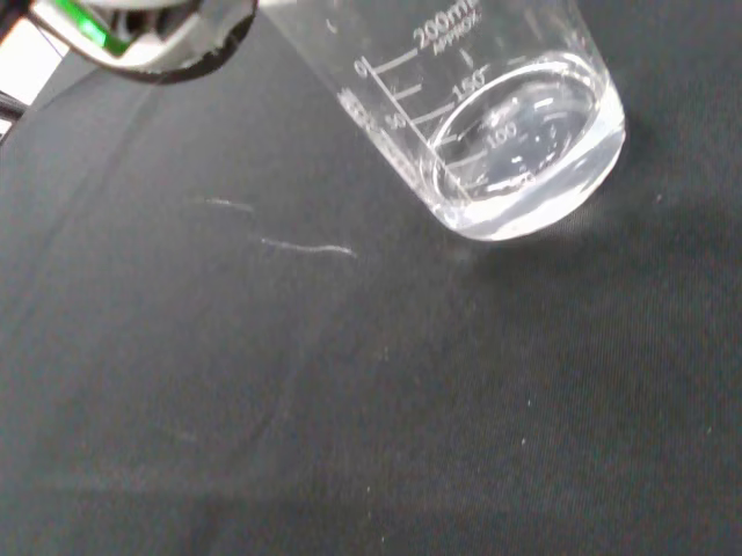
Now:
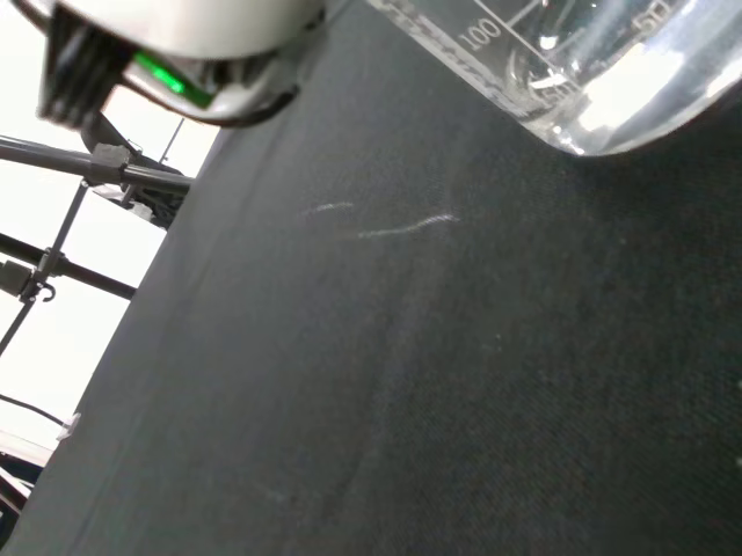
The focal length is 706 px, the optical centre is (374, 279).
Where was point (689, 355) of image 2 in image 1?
[504, 384]
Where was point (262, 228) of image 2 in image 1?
[143, 197]
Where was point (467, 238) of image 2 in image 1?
[363, 272]
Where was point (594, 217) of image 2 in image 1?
[456, 286]
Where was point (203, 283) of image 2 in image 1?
[64, 230]
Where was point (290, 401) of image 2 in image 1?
[195, 364]
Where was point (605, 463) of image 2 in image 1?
[451, 437]
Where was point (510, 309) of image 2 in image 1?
[396, 333]
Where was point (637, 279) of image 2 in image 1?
[479, 334]
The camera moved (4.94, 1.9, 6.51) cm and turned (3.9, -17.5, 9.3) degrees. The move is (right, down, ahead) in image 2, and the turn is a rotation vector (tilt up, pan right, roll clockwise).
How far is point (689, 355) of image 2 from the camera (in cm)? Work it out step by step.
Match in image 1: (504, 384)
Lens distortion: small
Corrected for the turn = (504, 384) rotated by (-3.9, 17.5, -9.3) degrees = (773, 405)
Parallax in x = 773 - 689 = 84 px
Pixels from centre = 773 - 374 = 399 px
Depth = (focal length · move right - pixels from centre · move ahead) / parallax = (706 · 4.94 - 399 · 6.51) / 84 = (3487.64 - 2597.49) / 84 = 890.15 / 84 = 10.6 cm
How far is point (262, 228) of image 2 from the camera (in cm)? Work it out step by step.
Match in image 1: (143, 197)
Lens distortion: small
Corrected for the turn = (143, 197) rotated by (-3.9, 17.5, -9.3) degrees = (360, 268)
Parallax in x = 360 - 262 = 98 px
Pixels from centre = 360 - 374 = -14 px
Depth = (focal length · move right - pixels from centre · move ahead) / parallax = (706 · 4.94 - (-14) · 6.51) / 98 = (3487.64 - (-91.14)) / 98 = 3578.78 / 98 = 36.5 cm
